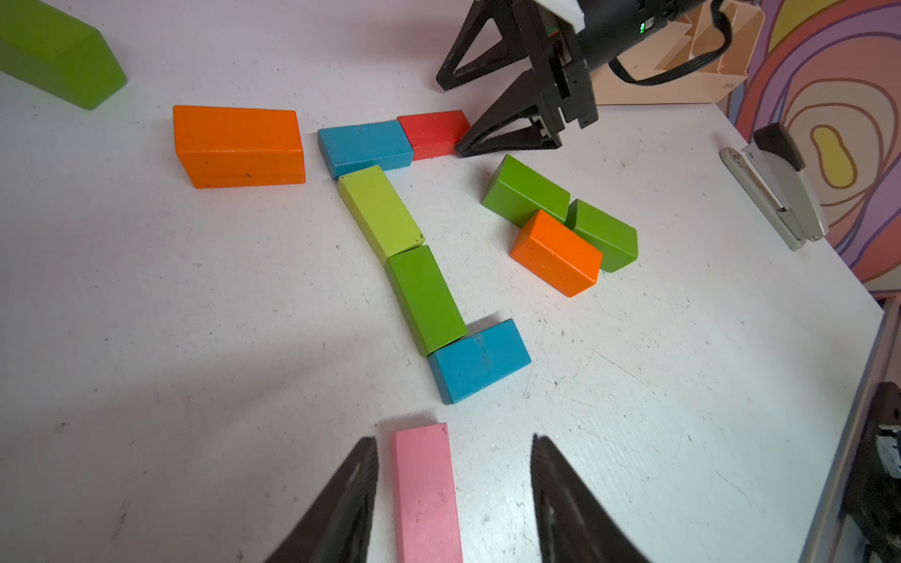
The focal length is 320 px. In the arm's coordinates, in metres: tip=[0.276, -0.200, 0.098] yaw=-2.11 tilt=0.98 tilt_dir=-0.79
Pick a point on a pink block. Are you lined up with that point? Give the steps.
Pink block: at (423, 491)
Going straight down, the gripper lands at: (400, 451)
Gap right in the picture: about 0.013 m
Gap up in the picture: about -0.016 m
Picture right, in the arm's axes = (cos(yaw), sin(yaw)) = (cos(-2.11), sin(-2.11)) = (-0.513, -0.858)
Picture up, in the arm's axes = (-sin(yaw), cos(yaw)) = (0.858, -0.513)
Move = gap right * picture right + gap up * picture up = 0.013 * (-0.513, -0.858) + (-0.016) * (0.858, -0.513) = (-0.020, -0.003) m
Goal = tip + move = (0.276, -0.200) + (-0.020, -0.003) = (0.256, -0.203) m
Distance to move = sqrt((-0.020)^2 + (-0.003)^2) = 0.02022 m
Lined up (within 0.02 m)? 0.02022 >= 0.02, so no
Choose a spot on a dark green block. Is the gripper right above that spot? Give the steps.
Dark green block: at (426, 297)
Going straight down, the gripper lands at: (400, 451)
Gap right in the picture: about 0.009 m
Gap up in the picture: about 0.079 m
Picture right, in the arm's axes = (cos(yaw), sin(yaw)) = (cos(-2.11), sin(-2.11)) = (-0.513, -0.858)
Picture up, in the arm's axes = (-sin(yaw), cos(yaw)) = (0.858, -0.513)
Move = gap right * picture right + gap up * picture up = 0.009 * (-0.513, -0.858) + 0.079 * (0.858, -0.513) = (0.063, -0.048) m
Goal = tip + move = (0.276, -0.200) + (0.063, -0.048) = (0.339, -0.248) m
Distance to move = sqrt(0.063^2 + (-0.048)^2) = 0.079 m
Lined up (within 0.02 m)? 0.079 >= 0.02, so no
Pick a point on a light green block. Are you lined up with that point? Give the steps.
Light green block: at (380, 211)
Going straight down, the gripper lands at: (400, 451)
Gap right in the picture: about -0.023 m
Gap up in the picture: about 0.128 m
Picture right, in the arm's axes = (cos(yaw), sin(yaw)) = (cos(-2.11), sin(-2.11)) = (-0.513, -0.858)
Picture up, in the arm's axes = (-sin(yaw), cos(yaw)) = (0.858, -0.513)
Move = gap right * picture right + gap up * picture up = -0.023 * (-0.513, -0.858) + 0.128 * (0.858, -0.513) = (0.122, -0.046) m
Goal = tip + move = (0.276, -0.200) + (0.122, -0.046) = (0.398, -0.246) m
Distance to move = sqrt(0.122^2 + (-0.046)^2) = 0.130 m
Lined up (within 0.02 m)? 0.130 >= 0.02, so no
